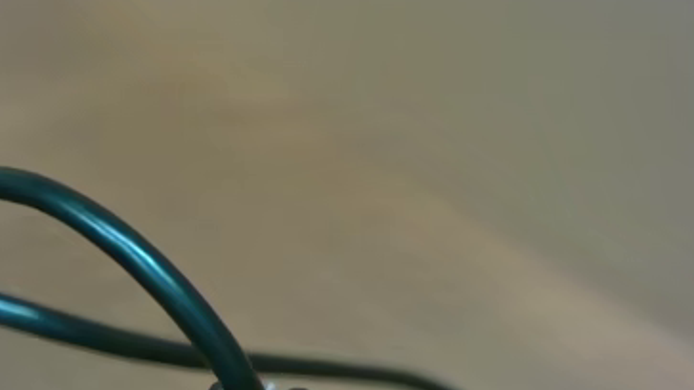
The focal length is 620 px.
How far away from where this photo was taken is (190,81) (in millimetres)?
617

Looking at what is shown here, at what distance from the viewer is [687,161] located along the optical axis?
392mm

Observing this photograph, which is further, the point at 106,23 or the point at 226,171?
the point at 106,23

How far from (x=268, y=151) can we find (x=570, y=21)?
0.26m

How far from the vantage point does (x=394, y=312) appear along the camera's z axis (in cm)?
42.2

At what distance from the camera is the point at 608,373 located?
0.41 m

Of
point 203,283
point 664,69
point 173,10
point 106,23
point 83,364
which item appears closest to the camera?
point 83,364

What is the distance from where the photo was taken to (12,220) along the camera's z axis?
43.1cm

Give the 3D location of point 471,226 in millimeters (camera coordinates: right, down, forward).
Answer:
(96, 25, 504)

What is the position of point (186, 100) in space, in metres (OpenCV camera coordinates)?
(-0.157, -0.092, 0.590)

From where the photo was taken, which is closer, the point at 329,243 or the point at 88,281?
the point at 88,281

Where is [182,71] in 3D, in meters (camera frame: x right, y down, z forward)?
(-0.172, -0.129, 0.632)

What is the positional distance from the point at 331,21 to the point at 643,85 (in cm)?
24.0

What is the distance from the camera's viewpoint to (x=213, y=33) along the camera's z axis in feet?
2.02

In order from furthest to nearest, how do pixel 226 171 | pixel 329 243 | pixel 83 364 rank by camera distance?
pixel 226 171 > pixel 329 243 > pixel 83 364

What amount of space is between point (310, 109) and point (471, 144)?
163mm

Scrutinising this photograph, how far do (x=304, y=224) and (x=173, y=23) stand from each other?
0.31m

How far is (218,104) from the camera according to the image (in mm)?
591

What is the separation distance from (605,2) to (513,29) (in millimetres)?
59

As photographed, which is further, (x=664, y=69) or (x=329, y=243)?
(x=329, y=243)

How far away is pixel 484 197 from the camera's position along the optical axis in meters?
0.49

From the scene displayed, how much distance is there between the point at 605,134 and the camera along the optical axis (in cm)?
41.6
